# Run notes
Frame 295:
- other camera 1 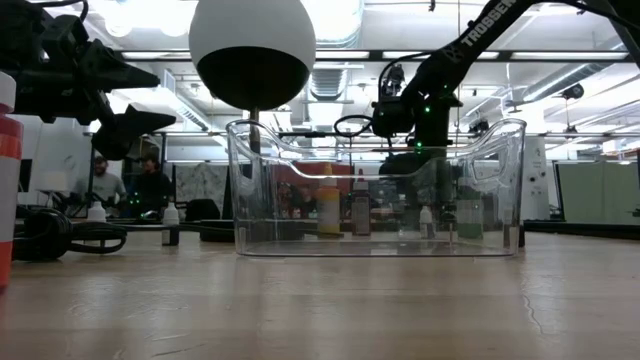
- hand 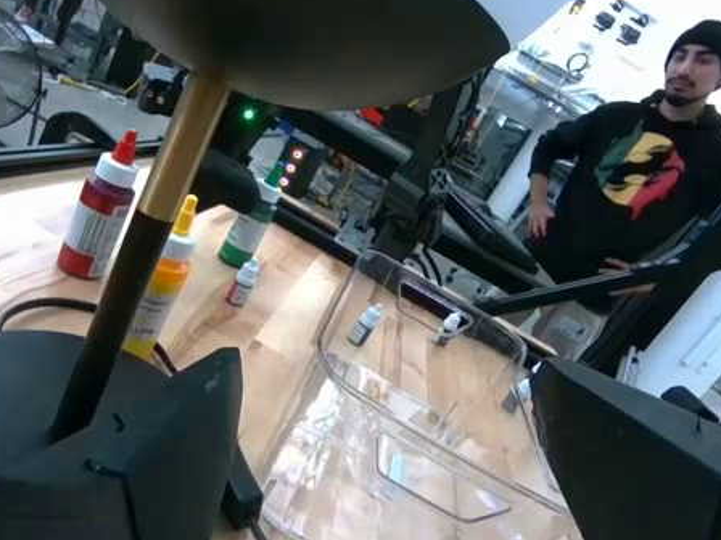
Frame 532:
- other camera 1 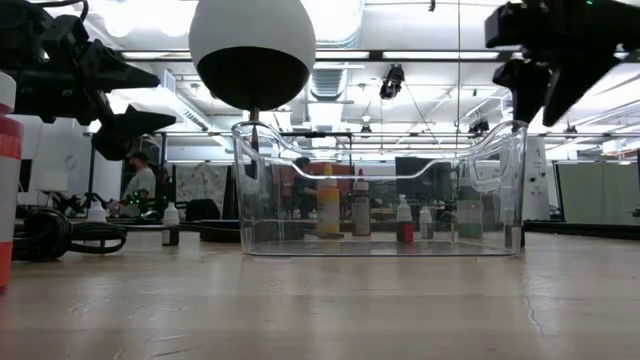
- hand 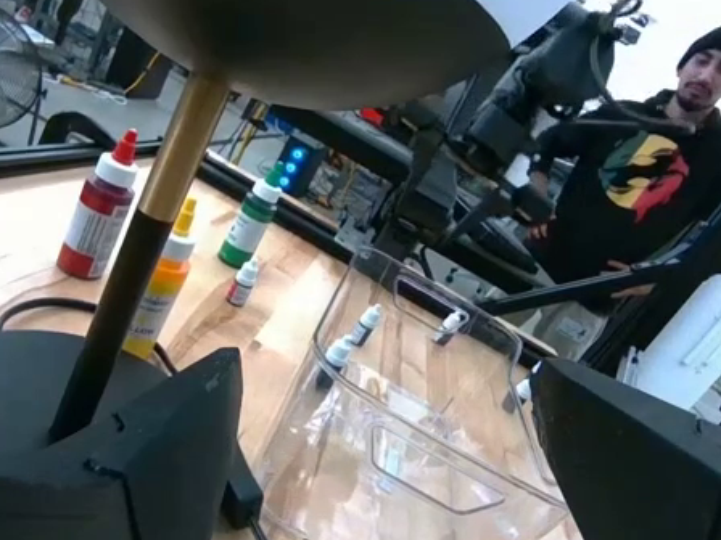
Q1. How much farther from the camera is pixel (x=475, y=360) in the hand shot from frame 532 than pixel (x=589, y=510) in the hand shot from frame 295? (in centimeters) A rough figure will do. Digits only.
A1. 44

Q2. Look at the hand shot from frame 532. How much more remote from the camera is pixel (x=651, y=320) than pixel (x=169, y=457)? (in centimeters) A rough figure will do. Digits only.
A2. 70

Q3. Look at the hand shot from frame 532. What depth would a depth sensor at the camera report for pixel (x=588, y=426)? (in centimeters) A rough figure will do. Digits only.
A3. 9

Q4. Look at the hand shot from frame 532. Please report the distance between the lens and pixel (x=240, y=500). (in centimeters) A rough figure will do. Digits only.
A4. 27

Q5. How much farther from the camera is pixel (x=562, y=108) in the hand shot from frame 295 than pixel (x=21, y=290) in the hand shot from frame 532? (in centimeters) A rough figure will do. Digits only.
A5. 350

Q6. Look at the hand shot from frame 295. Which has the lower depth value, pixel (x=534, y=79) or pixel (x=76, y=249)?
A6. pixel (x=76, y=249)

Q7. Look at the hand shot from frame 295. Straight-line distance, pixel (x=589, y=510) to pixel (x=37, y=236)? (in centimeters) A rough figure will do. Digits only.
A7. 47

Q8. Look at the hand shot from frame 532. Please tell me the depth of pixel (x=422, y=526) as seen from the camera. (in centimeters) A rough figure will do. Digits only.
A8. 32

